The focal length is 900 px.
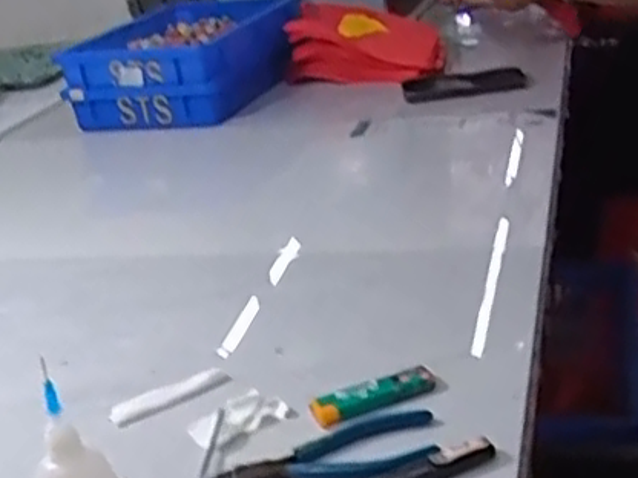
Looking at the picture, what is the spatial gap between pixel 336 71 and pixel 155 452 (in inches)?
34.13

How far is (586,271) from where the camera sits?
144.3 centimetres

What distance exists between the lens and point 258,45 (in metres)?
1.274

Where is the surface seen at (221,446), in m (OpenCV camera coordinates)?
(-0.058, 0.124, 0.540)

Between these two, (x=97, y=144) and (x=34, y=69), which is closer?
(x=97, y=144)

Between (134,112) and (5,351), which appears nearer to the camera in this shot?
(5,351)

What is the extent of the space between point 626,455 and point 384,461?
0.357 metres

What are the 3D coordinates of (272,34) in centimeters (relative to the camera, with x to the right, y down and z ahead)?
(-6.7, -29.3, 129.6)

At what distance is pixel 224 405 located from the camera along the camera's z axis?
0.572 metres

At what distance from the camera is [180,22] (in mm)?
1405

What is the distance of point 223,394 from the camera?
59.3cm

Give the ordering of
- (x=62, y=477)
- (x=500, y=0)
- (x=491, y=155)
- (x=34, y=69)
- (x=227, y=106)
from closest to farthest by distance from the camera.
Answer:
(x=62, y=477)
(x=491, y=155)
(x=227, y=106)
(x=500, y=0)
(x=34, y=69)

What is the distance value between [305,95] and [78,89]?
310 mm

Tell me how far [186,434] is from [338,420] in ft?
0.319

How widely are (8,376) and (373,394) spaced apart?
283 mm

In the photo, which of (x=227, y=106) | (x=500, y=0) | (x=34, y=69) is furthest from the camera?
(x=34, y=69)

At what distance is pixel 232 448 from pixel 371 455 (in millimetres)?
93

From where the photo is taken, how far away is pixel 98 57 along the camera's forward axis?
1.269 metres

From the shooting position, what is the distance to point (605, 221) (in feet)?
5.430

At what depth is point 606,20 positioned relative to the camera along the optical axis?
1465 millimetres

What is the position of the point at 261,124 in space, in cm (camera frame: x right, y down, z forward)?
(-7.7, -15.4, 122.1)

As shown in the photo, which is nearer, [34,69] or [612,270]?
[612,270]

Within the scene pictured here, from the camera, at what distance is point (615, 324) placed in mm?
1464
